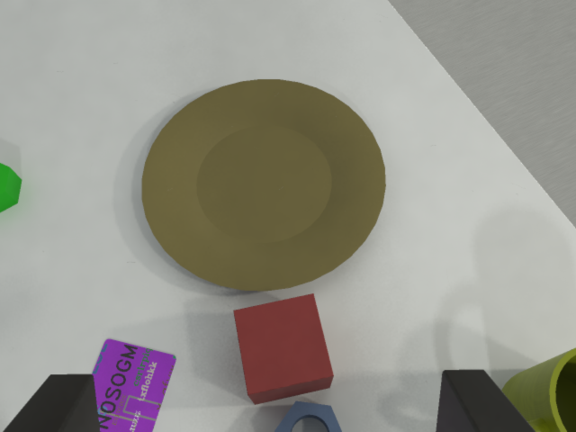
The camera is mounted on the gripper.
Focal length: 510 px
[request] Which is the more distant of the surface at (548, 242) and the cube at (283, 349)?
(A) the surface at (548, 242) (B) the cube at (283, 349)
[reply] A
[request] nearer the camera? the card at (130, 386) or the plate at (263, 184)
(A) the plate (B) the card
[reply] B
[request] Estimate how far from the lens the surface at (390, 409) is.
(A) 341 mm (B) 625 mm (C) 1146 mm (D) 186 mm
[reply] A
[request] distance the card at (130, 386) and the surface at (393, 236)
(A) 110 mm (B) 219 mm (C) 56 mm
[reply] B
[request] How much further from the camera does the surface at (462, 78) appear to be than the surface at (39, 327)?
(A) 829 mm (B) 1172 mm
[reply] B
